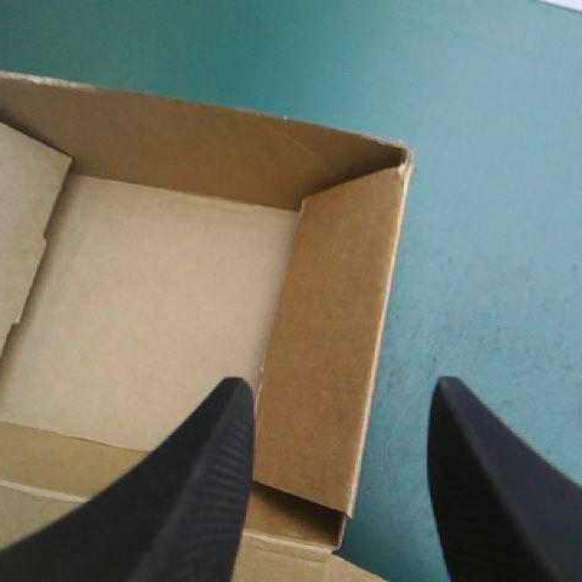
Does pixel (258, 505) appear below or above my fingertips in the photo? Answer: below
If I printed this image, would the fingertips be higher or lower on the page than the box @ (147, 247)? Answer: lower
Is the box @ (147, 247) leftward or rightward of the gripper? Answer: left
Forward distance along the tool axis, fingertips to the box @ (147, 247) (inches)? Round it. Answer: 11
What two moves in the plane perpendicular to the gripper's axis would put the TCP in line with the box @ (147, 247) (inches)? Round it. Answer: left 5 / down 2
